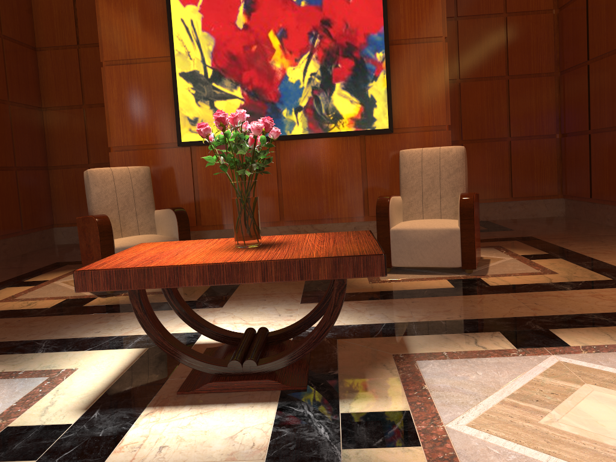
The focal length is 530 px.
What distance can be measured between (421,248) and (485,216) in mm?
3496

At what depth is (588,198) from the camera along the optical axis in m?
6.40

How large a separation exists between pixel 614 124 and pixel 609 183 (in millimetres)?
646

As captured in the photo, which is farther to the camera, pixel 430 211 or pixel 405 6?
pixel 405 6

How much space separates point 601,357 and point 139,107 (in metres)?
4.26

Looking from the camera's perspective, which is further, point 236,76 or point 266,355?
point 236,76

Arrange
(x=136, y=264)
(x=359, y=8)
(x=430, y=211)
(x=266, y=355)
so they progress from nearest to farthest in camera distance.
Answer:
(x=136, y=264) < (x=266, y=355) < (x=430, y=211) < (x=359, y=8)

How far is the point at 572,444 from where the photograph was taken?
1.58 meters

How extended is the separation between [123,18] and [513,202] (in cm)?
525

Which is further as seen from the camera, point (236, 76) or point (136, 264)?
point (236, 76)

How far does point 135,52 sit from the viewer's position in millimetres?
4970

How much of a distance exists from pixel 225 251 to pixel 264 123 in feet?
1.85

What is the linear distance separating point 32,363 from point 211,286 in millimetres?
1612

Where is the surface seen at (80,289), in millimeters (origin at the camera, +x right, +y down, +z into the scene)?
(-849, 297, 1992)

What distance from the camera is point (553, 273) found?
3814 mm

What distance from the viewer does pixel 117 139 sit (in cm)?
504

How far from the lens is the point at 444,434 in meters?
1.68

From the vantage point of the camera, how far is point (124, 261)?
2.14 m

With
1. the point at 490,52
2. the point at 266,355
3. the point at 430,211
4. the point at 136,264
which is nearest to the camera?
the point at 136,264

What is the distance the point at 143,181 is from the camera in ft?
15.1

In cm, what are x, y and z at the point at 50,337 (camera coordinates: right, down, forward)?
(-145, 72, 300)

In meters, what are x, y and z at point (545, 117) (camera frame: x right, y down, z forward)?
(3.11, -1.21, 6.98)

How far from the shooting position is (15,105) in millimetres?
6689
